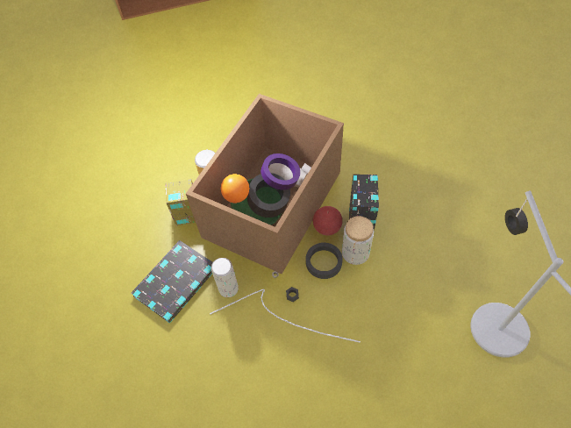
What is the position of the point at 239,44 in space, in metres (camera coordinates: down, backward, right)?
(-0.620, -1.930, -0.167)

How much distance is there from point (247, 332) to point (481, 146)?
0.92m

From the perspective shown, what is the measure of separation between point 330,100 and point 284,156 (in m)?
0.41

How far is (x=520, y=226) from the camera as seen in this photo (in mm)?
1111

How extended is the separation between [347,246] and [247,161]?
416 mm

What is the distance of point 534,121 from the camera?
1.67 m

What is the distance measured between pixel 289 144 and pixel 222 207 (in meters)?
0.40

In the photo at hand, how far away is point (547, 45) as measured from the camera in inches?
73.03

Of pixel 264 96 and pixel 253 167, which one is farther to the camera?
pixel 253 167

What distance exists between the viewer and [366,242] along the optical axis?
1.33m

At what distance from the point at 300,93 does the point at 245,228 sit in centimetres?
67.1

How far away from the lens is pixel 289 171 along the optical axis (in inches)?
60.02

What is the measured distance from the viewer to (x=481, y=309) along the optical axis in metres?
1.33

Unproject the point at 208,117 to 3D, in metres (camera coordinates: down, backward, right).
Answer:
(-0.321, -1.743, -0.256)

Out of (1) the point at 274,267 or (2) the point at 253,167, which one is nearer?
(1) the point at 274,267

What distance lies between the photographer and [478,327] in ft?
4.28

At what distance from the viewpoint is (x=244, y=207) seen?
149.7 centimetres

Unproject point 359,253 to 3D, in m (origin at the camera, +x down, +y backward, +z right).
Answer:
(0.102, -1.365, 0.191)

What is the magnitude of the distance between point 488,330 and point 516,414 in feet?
0.66

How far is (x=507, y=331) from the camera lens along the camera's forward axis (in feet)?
4.25
